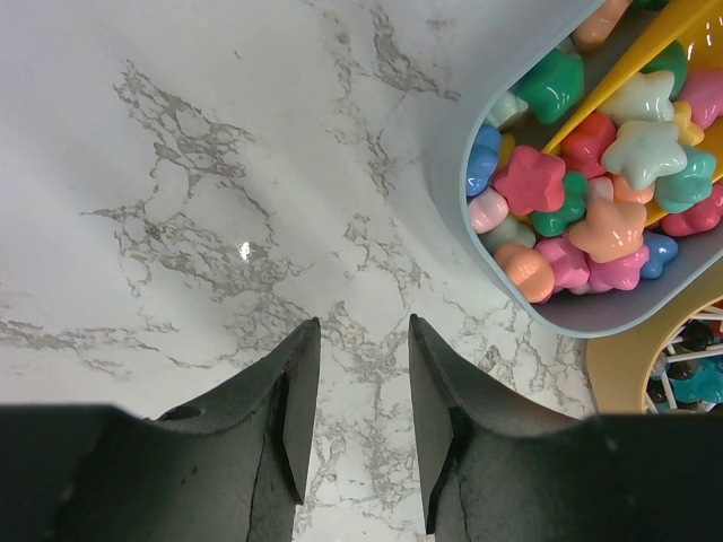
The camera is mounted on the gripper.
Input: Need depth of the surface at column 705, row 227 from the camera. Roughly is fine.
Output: 16 cm
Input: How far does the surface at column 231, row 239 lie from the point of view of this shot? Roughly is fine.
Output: 17 cm
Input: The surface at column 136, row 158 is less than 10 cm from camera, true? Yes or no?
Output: no
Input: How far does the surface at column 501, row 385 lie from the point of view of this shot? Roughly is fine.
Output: 9 cm
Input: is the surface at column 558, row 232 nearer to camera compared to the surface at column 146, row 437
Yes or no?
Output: no
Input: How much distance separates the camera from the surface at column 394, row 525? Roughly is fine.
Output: 23 cm
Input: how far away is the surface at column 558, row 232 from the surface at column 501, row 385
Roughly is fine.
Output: 9 cm
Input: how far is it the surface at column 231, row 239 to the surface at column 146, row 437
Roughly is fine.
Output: 14 cm
